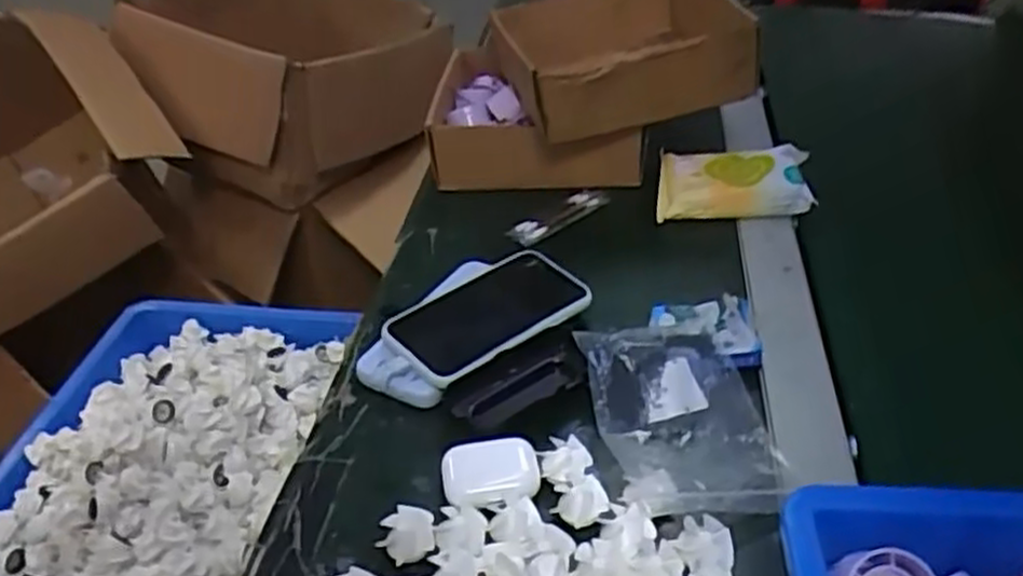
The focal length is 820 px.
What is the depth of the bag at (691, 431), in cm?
53.7
